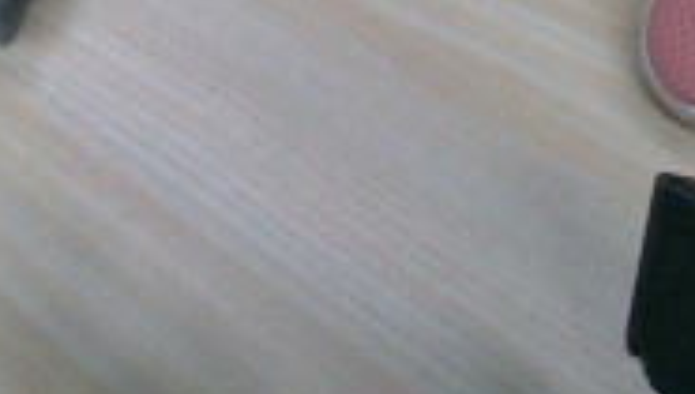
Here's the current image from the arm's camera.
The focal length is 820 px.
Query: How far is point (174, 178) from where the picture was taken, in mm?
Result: About 135 mm from the camera.
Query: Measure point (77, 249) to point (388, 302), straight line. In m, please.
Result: Just about 0.050 m.
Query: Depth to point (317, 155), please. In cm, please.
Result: Depth: 13.9 cm.
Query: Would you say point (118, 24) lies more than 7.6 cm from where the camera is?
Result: yep
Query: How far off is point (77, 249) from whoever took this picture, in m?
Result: 0.128 m.
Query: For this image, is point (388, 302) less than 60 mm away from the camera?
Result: nope
